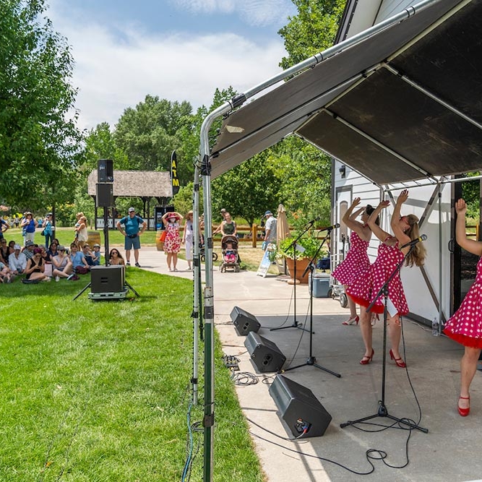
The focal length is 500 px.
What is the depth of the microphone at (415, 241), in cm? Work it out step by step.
Edge pixels: (401, 248), (426, 234)
True size across the line of sight ~ 22.0 cm
Size in the image = sqrt((426 - 401)**2 + (248 - 234)**2) = 29 px
Depth = focal length * true size / size in the image = 500 * 22.0 / 29 = 379.3 cm
